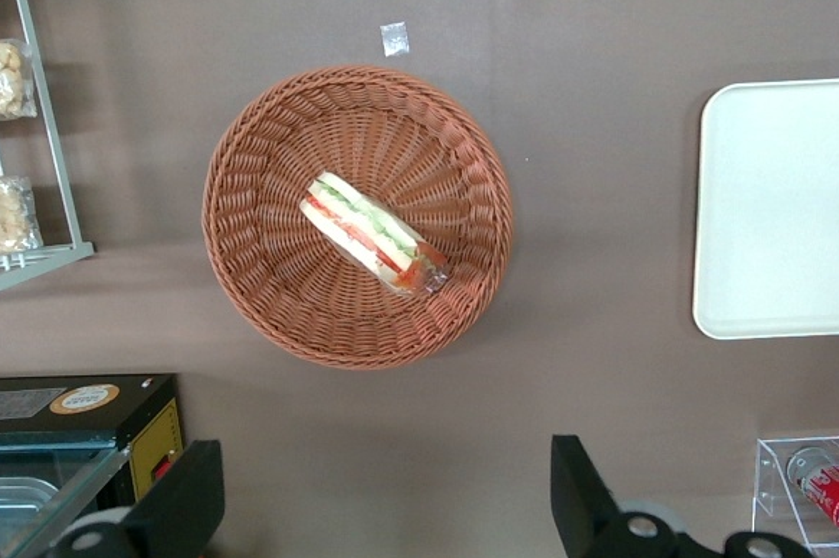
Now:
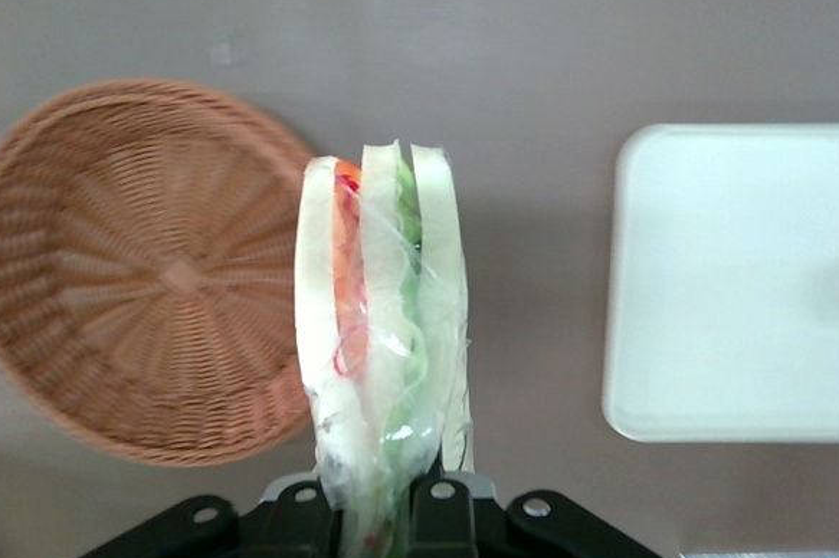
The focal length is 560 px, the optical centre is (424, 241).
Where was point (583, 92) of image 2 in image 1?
[669, 62]
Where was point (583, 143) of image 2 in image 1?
[670, 102]
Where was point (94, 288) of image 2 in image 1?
[287, 235]
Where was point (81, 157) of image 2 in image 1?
[283, 130]
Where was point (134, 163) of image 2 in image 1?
[321, 133]
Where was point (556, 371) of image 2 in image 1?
[652, 287]
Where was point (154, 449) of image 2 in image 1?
[345, 356]
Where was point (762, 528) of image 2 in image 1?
[824, 413]
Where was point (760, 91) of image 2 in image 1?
[811, 53]
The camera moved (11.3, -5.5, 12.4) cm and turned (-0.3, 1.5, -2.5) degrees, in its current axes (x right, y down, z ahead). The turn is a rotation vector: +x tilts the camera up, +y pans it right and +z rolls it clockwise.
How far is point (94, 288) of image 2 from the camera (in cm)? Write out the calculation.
Match in image 1: (287, 235)
Lens distortion: small
Corrected for the turn = (287, 235) rotated by (0.3, -1.5, 2.5) degrees = (272, 226)
Disparity in x = 272 - 94 = 178 px
Pixels from centre = 272 - 424 = -152 px
Depth = (focal length * move right - pixels from centre * move ahead) / disparity = (560 * 11.3 - (-152) * 12.4) / 178 = (6328 - (-1884.8)) / 178 = 8212.8 / 178 = 46.1 cm
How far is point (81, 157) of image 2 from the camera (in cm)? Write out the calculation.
Match in image 1: (283, 130)
Lens distortion: small
Corrected for the turn = (283, 130) rotated by (0.3, -1.5, 2.5) degrees = (272, 120)
Disparity in x = 272 - 81 = 191 px
Pixels from centre = 272 - 424 = -152 px
Depth = (focal length * move right - pixels from centre * move ahead) / disparity = (560 * 11.3 - (-152) * 12.4) / 191 = (6328 - (-1884.8)) / 191 = 8212.8 / 191 = 43.0 cm
